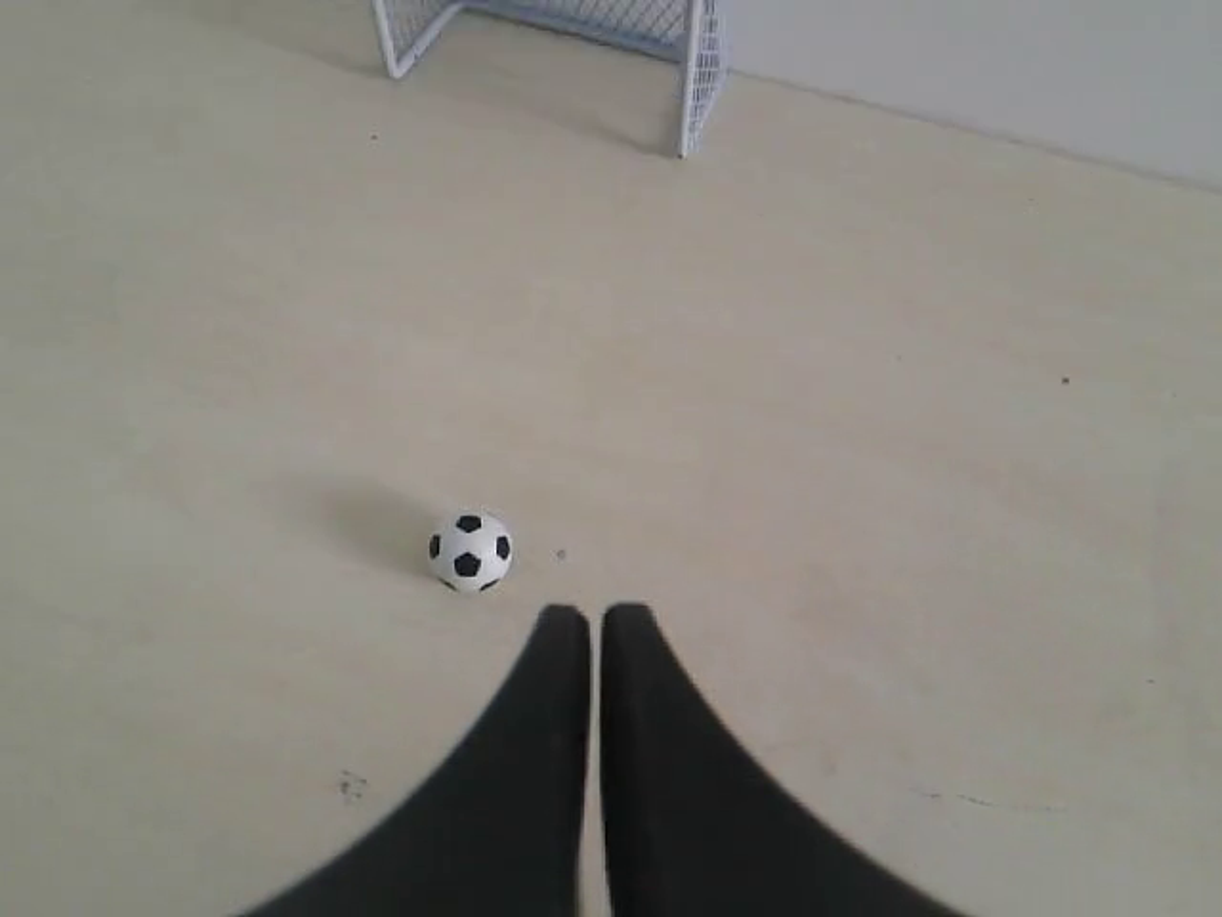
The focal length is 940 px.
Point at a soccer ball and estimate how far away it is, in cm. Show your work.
Location: (468, 545)
Edge pixels: (428, 553), (510, 553)
Size in pixels = 510 - 428 = 82 px
Actual size ≈ 3.4 cm
Depth = focal length · actual size / size in pixels = 940 · 3.4 / 82 = 39.0 cm
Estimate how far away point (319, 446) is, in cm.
45.6
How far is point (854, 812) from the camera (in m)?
0.365
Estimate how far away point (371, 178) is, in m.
0.556
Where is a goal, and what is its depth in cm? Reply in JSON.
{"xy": [642, 33], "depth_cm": 60.9}
